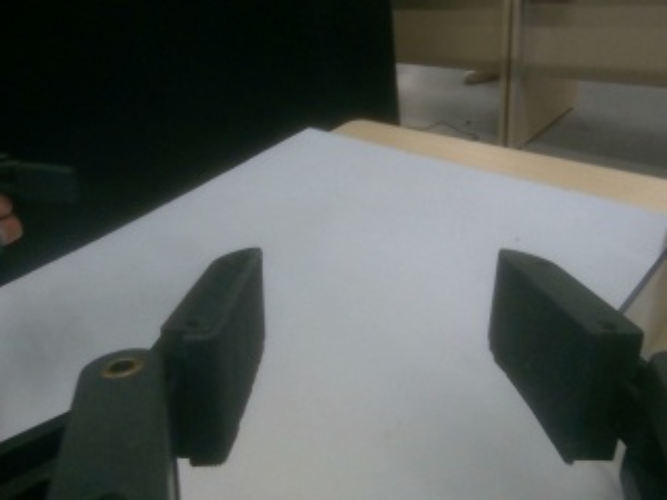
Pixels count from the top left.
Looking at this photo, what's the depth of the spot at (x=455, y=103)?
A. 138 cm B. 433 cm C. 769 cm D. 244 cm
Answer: D
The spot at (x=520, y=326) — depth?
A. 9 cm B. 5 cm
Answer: A
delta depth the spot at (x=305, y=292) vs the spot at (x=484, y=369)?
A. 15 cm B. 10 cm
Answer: B
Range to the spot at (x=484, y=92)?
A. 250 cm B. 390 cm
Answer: A
